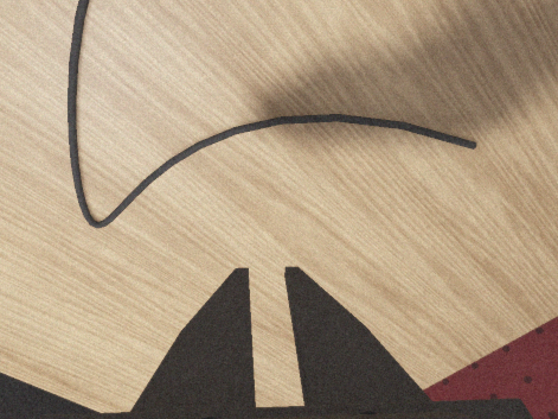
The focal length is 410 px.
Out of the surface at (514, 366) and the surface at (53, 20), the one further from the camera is the surface at (514, 366).
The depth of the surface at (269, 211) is 252 mm.
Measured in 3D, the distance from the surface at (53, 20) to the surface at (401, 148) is 188 mm.
